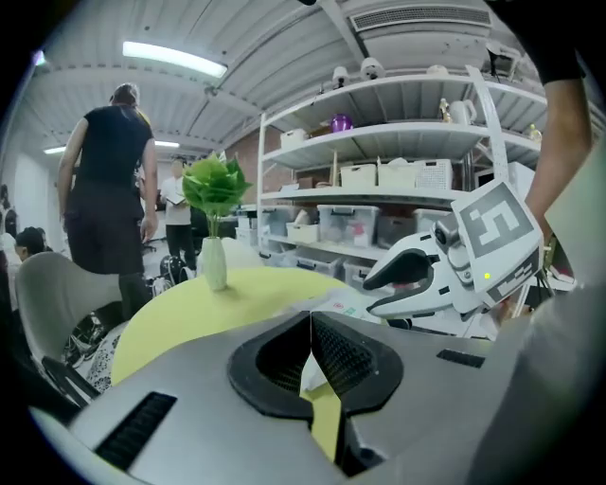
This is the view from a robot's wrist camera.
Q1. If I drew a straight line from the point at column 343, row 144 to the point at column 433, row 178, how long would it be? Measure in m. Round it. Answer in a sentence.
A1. The 3D distance between the point at column 343, row 144 and the point at column 433, row 178 comes to 0.77 m.

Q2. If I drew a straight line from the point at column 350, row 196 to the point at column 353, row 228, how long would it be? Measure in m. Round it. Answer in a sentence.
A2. The 3D distance between the point at column 350, row 196 and the point at column 353, row 228 comes to 0.29 m.

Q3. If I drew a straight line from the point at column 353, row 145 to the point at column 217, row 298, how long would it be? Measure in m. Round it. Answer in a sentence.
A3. The 3D distance between the point at column 353, row 145 and the point at column 217, row 298 comes to 1.41 m.

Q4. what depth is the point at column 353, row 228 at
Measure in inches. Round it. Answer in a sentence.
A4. From the lens, the point at column 353, row 228 is about 40 in away.

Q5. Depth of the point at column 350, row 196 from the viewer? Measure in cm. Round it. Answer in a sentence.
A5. The point at column 350, row 196 lies at roughly 111 cm from the camera.

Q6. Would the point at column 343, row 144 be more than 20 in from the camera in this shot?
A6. Yes

